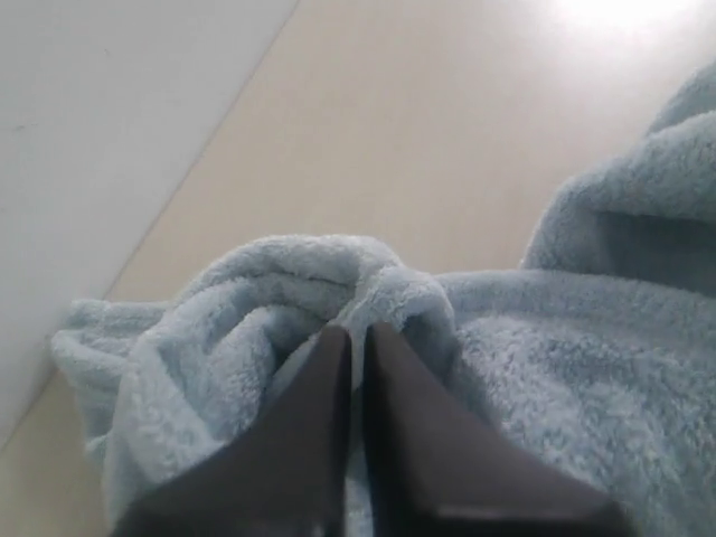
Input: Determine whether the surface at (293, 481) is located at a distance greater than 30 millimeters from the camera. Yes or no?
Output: yes
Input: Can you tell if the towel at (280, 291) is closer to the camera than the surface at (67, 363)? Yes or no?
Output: yes
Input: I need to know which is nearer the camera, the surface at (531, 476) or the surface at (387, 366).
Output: surface at (531, 476)
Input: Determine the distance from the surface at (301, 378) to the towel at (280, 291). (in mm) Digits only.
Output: 109
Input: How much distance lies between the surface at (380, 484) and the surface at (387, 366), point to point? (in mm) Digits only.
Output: 19
